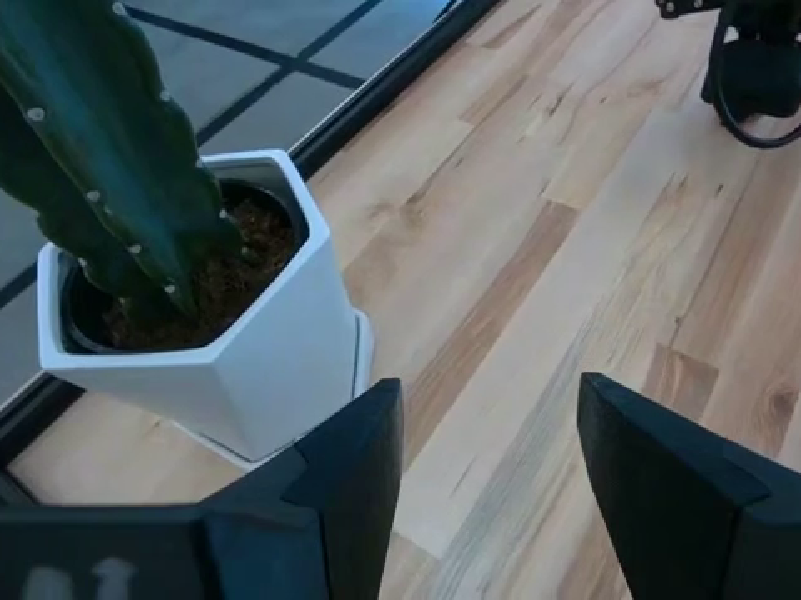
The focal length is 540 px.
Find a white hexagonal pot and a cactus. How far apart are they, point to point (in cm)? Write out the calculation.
White hexagonal pot: pixel (249, 389), depth ≈ 24.3 cm
Cactus: pixel (62, 49), depth ≈ 15.9 cm
Difference across the image ≈ 11.7 cm
Depth difference = 24.3 - 15.9 = 8.4 cm
Distance = √(difference across the image² + depth difference²) = √(11.7² + 8.4²) = 14.4 cm
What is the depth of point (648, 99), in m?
0.50
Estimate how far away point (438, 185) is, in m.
0.46
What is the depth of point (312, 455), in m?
0.07
